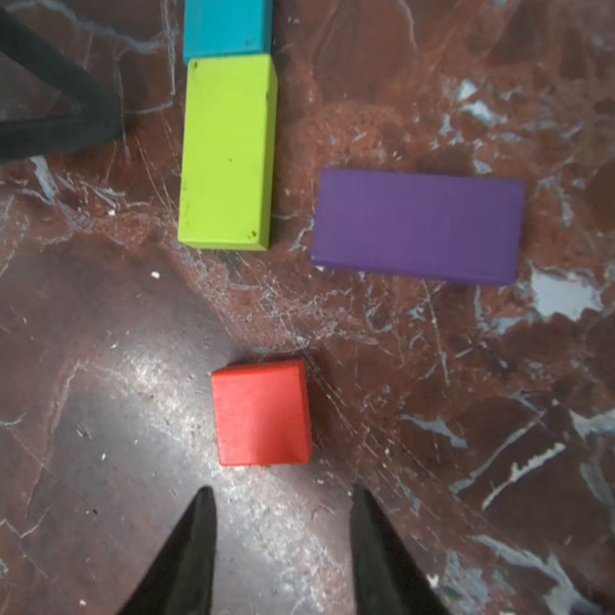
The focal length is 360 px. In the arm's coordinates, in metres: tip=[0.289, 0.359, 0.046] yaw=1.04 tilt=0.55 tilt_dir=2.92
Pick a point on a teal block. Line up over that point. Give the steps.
Teal block: at (230, 1)
Going straight down, the gripper lands at: (294, 468)
Offset right in the picture ≈ -0.022 m
Offset up in the picture ≈ 0.146 m
Picture right, in the arm's axes = (cos(yaw), sin(yaw)) = (cos(1.04), sin(1.04)) = (0.506, 0.862)
Picture up, in the arm's axes = (-sin(yaw), cos(yaw)) = (-0.862, 0.506)
Move = offset right × picture right + offset up × picture up = -0.022 × (0.506, 0.862) + 0.146 × (-0.862, 0.506) = (-0.137, 0.055) m
Target = tip + move = (0.289, 0.359) + (-0.137, 0.055) = (0.152, 0.414) m
Distance to move = √((-0.137)² + 0.055²) = 0.148 m
Lined up already (within 0.02 m)? 0.148 ≥ 0.02, so no
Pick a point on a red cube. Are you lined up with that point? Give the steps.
Red cube: at (262, 413)
Going straight down, the gripper lands at: (294, 468)
Offset right in the picture ≈ -0.011 m
Offset up in the picture ≈ 0.017 m
Picture right, in the arm's axes = (cos(yaw), sin(yaw)) = (cos(1.04), sin(1.04)) = (0.506, 0.862)
Picture up, in the arm's axes = (-sin(yaw), cos(yaw)) = (-0.862, 0.506)
Move = offset right × picture right + offset up × picture up = -0.011 × (0.506, 0.862) + 0.017 × (-0.862, 0.506) = (-0.020, -0.001) m
Target = tip + move = (0.289, 0.359) + (-0.020, -0.001) = (0.269, 0.358) m
Distance to move = √((-0.020)² + (-0.001)²) = 0.02002 m
Lined up (within 0.02 m)? 0.02002 ≥ 0.02, so no
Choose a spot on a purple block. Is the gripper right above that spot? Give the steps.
Purple block: at (426, 226)
Going straight down, the gripper lands at: (294, 468)
Offset right in the picture ≈ 0.040 m
Offset up in the picture ≈ 0.072 m
Picture right, in the arm's axes = (cos(yaw), sin(yaw)) = (cos(1.04), sin(1.04)) = (0.506, 0.862)
Picture up, in the arm's axes = (-sin(yaw), cos(yaw)) = (-0.862, 0.506)
Move = offset right × picture right + offset up × picture up = 0.040 × (0.506, 0.862) + 0.072 × (-0.862, 0.506) = (-0.042, 0.071) m
Target = tip + move = (0.289, 0.359) + (-0.042, 0.071) = (0.247, 0.430) m
Distance to move = √((-0.042)² + 0.071²) = 0.082 m
Lined up (within 0.02 m)? 0.082 ≥ 0.02, so no
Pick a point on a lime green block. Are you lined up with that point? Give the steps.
Lime green block: at (233, 84)
Going straight down, the gripper lands at: (294, 468)
Offset right in the picture ≈ -0.021 m
Offset up in the picture ≈ 0.119 m
Picture right, in the arm's axes = (cos(yaw), sin(yaw)) = (cos(1.04), sin(1.04)) = (0.506, 0.862)
Picture up, in the arm's axes = (-sin(yaw), cos(yaw)) = (-0.862, 0.506)
Move = offset right × picture right + offset up × picture up = -0.021 × (0.506, 0.862) + 0.119 × (-0.862, 0.506) = (-0.113, 0.042) m
Target = tip + move = (0.289, 0.359) + (-0.113, 0.042) = (0.176, 0.401) m
Distance to move = √((-0.113)² + 0.042²) = 0.121 m
Lined up (within 0.02 m)? 0.121 ≥ 0.02, so no
